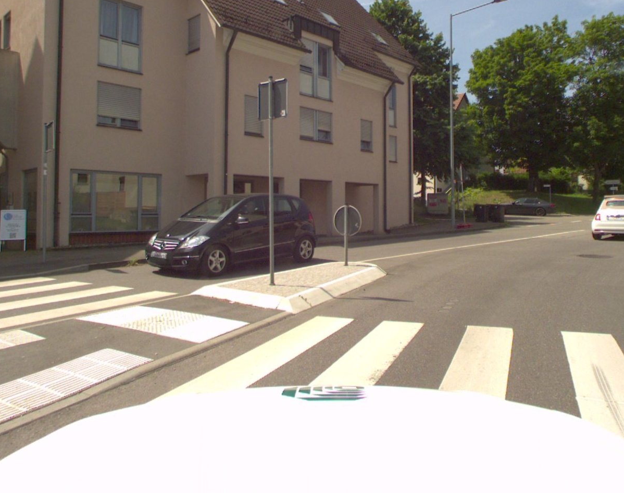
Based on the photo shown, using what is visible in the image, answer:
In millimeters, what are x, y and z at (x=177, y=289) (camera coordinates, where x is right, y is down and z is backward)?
(-2169, 660, -8300)

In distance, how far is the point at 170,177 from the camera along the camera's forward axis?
17.1 m

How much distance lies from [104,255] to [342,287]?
22.5 feet

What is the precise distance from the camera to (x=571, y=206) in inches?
1792

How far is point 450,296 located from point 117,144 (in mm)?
12090

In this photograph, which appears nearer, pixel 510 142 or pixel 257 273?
pixel 257 273

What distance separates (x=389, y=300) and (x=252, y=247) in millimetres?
3711

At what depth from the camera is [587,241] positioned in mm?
16397

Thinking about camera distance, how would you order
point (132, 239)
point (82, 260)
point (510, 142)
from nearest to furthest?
point (82, 260) < point (132, 239) < point (510, 142)

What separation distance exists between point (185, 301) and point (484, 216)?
24582mm

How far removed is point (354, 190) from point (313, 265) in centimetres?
1435

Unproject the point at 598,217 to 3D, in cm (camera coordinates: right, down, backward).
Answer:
(946, -98, -1655)

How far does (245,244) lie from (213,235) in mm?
672

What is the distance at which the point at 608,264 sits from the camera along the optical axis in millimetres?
10640

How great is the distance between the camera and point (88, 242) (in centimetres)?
1538

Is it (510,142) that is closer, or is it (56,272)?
(56,272)

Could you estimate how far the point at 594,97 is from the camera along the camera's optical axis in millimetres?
41434

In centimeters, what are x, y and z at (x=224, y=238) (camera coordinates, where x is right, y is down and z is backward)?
(-168, -17, -983)

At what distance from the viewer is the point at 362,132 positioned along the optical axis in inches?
853

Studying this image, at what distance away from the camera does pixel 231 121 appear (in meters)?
16.6

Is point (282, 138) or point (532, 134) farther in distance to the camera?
point (532, 134)

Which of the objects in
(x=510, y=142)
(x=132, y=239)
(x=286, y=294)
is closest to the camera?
(x=286, y=294)

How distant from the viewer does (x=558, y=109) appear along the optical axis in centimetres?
4256
